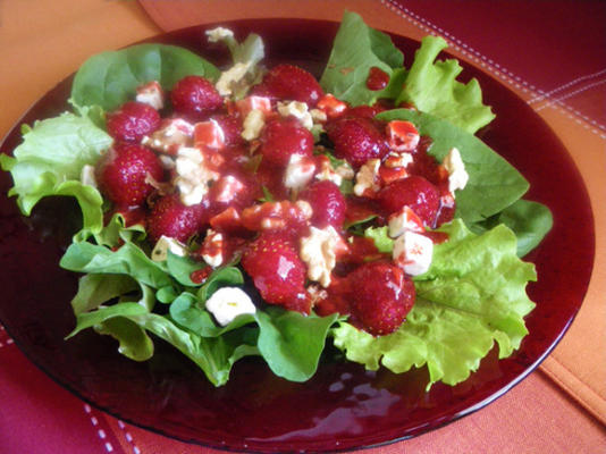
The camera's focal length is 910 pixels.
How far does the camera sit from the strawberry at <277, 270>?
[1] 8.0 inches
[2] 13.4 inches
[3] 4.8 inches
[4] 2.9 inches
2

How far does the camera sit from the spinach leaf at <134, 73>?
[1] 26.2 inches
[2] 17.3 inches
2

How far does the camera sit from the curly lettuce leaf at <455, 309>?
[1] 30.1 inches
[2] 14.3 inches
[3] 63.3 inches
2

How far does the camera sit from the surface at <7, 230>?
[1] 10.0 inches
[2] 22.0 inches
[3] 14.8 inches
3

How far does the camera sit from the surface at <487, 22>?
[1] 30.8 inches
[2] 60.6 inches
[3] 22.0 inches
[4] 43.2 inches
3

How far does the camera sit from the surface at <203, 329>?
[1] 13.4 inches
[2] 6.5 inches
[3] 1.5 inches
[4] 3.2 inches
1

